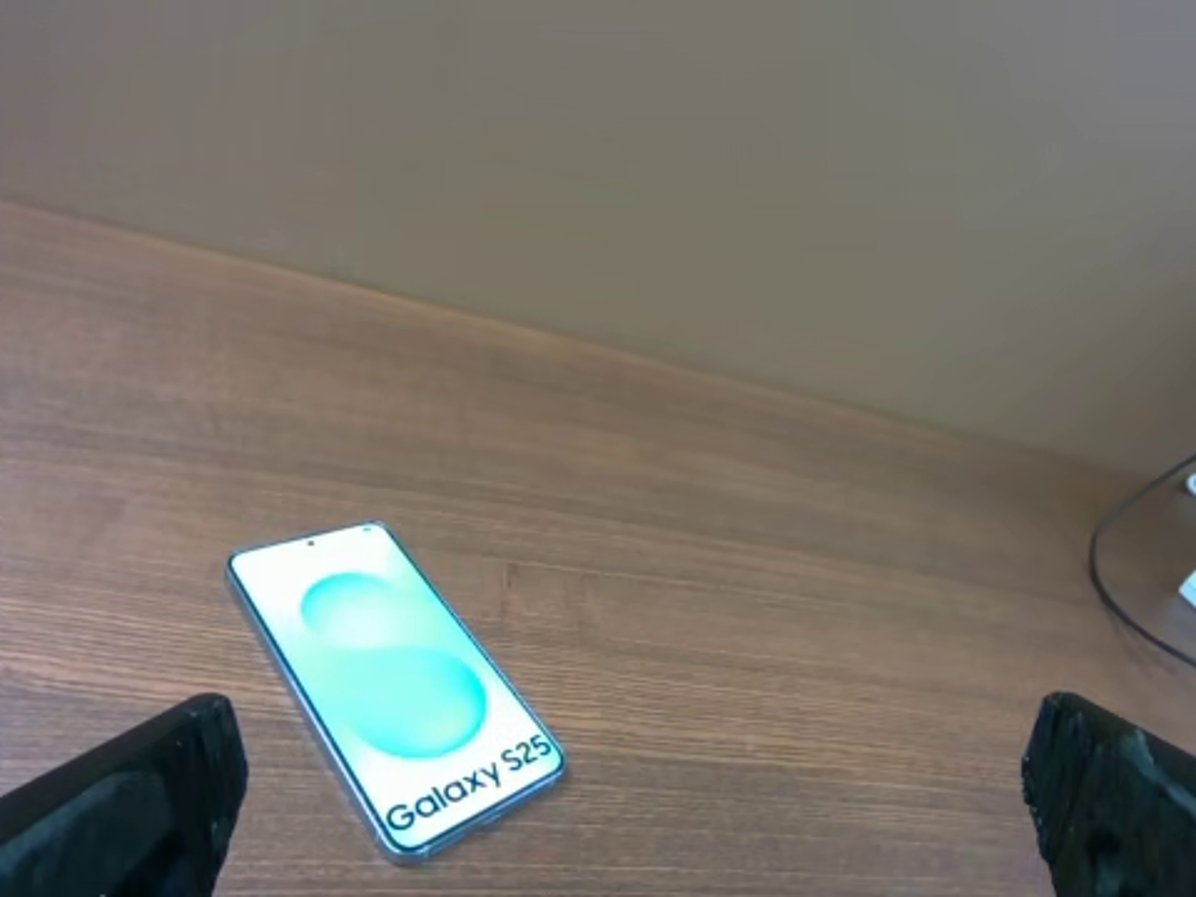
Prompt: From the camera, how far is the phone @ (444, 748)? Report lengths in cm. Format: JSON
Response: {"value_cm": 28}

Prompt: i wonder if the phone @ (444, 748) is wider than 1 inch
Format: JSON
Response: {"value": true}

